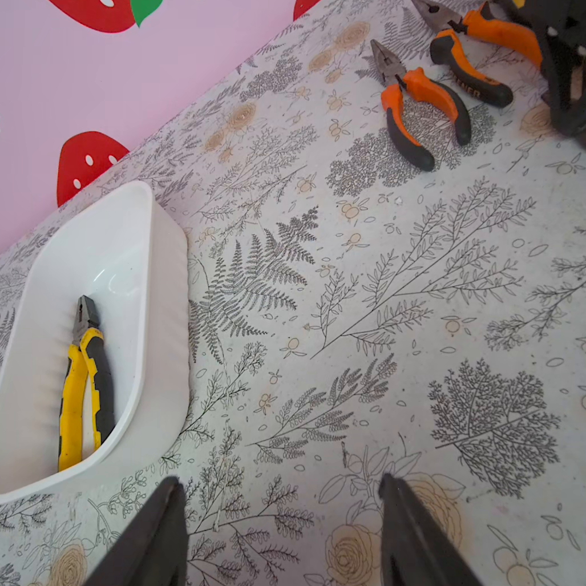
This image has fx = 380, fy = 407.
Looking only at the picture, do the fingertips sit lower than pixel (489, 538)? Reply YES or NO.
NO
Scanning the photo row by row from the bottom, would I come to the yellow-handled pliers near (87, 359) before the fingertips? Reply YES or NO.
NO
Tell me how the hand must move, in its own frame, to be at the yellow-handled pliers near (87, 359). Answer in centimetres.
18.4 cm left / 13.1 cm down / 21.2 cm forward
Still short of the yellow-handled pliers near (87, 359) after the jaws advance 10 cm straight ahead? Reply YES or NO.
YES
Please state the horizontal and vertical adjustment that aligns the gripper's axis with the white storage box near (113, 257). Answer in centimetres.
19.2 cm left / 8.3 cm down
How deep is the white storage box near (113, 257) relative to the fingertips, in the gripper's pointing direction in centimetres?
31.2 cm
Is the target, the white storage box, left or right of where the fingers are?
left
